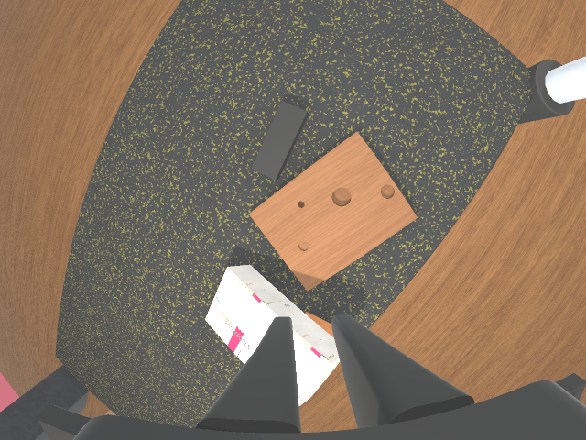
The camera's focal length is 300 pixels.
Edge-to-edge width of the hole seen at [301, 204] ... 0.9 cm
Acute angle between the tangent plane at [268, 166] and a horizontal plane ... 0 degrees
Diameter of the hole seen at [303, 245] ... 1.5 cm
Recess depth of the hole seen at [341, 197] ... 1.1 cm
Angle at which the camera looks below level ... 75 degrees
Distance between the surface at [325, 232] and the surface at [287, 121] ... 15.7 cm
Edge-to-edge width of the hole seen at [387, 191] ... 1.9 cm
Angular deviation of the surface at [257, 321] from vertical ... 63 degrees
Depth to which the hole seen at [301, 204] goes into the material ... 1.1 cm
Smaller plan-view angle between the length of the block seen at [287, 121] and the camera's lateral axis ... 65 degrees
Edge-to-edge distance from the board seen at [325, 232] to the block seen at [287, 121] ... 1.3 cm
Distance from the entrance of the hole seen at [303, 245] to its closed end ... 0.4 cm
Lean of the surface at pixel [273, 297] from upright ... 0 degrees
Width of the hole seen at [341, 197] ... 2.5 cm
